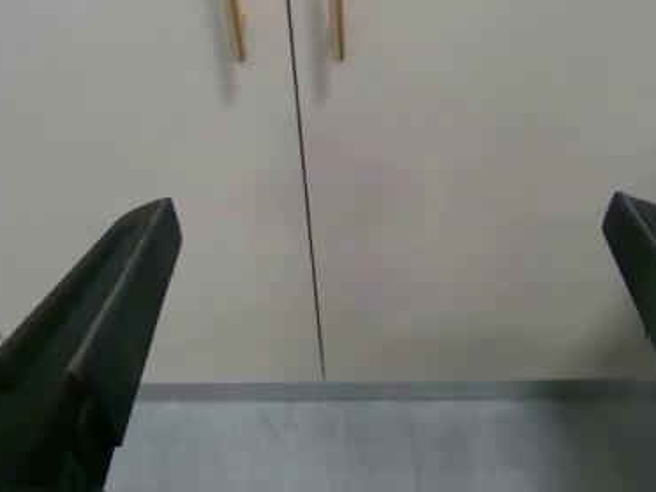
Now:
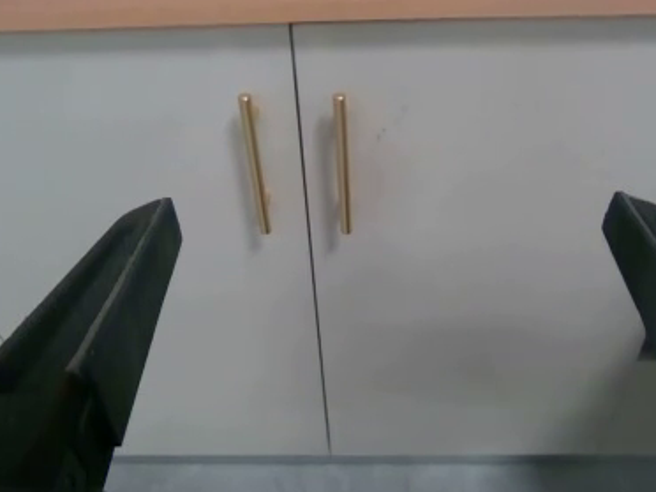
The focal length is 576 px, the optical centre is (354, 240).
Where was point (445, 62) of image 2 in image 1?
out of view
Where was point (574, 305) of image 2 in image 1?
[609, 178]
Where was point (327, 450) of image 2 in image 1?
[320, 377]
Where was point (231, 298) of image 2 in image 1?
[203, 166]
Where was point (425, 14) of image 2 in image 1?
out of view
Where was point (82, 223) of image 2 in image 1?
[19, 56]
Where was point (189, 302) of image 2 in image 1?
[153, 171]
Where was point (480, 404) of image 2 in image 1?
[496, 315]
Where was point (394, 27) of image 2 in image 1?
out of view
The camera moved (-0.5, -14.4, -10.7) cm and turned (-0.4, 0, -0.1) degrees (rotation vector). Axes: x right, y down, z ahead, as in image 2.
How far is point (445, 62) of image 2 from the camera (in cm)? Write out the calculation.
Same point in image 1: out of view, so can't triangulate
Depth ≈ 48.9 cm
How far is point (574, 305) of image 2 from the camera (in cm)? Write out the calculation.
Same point in image 1: (609, 178)
Lens distortion: small
Corrected for the turn = (609, 178) rotated by (0.4, 0, 0.1) degrees = (609, 174)
Disparity in y = 174 - 305 = -131 px
Pixels from centre = 174 - 240 = -66 px
Depth = (focal length × move down - pixels from centre × move ahead) / disparity = (576 × (-14.4) - (-66) × (-10.7)) / (-131) = (-8294.4 - 706.2) / (-131) = -9000.6 / (-131) = 68.7 cm
